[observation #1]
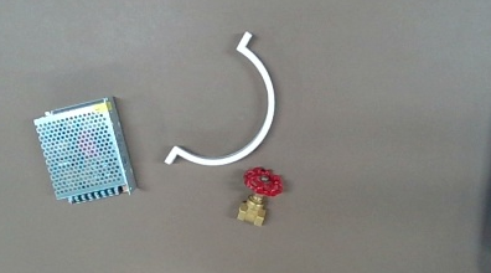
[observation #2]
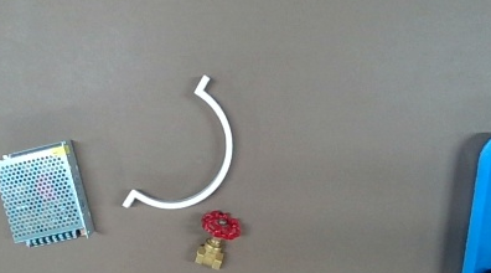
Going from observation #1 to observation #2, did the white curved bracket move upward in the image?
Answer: no
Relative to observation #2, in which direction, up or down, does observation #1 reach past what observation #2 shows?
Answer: down
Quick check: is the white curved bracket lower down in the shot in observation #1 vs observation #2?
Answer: no
